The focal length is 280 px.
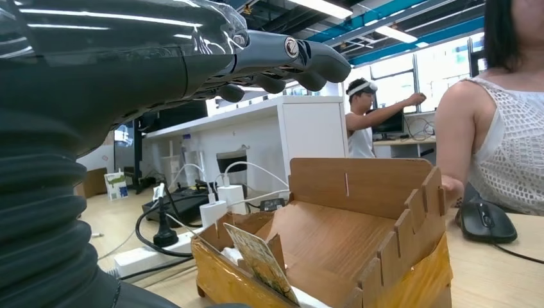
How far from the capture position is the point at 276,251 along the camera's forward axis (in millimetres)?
244

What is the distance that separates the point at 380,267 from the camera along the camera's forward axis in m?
0.173
